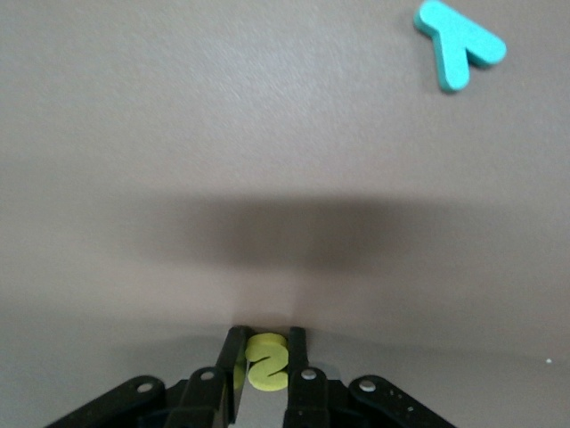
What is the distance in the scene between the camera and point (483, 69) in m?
0.131

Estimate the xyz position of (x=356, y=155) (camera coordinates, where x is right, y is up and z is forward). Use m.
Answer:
(0.028, 0.025, 0.139)

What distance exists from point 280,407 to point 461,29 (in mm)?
175

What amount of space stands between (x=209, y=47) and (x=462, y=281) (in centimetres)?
14.2

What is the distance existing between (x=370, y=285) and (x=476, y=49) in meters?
0.099

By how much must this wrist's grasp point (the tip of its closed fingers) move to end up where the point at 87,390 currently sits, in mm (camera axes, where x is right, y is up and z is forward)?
(-87, -21, 2)

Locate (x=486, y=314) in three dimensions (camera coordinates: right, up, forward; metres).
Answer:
(0.087, -0.042, 0.150)

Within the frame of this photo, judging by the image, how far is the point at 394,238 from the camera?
14.5 cm

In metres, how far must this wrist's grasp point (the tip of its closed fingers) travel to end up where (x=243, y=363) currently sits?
0.017

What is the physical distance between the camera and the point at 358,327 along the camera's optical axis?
0.154 m

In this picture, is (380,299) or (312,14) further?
(380,299)

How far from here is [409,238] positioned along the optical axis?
145mm

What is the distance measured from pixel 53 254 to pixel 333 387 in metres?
0.132

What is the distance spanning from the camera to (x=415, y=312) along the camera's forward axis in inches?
5.95

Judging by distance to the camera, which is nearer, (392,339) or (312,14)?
(312,14)

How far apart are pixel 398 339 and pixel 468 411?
5.0cm

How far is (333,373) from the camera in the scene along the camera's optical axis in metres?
0.158

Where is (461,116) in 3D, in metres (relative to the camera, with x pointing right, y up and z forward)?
(0.068, 0.040, 0.135)

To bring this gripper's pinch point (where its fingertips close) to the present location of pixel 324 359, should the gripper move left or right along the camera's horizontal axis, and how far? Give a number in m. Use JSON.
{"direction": "right", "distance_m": 0.027}

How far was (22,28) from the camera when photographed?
5.33 inches

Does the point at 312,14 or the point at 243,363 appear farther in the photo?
the point at 243,363

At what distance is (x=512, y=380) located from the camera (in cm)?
15.5

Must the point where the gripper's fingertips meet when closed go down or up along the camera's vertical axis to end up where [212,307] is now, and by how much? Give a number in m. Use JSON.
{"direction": "up", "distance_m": 0.022}

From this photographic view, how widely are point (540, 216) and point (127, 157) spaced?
0.172m

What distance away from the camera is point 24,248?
0.153 metres
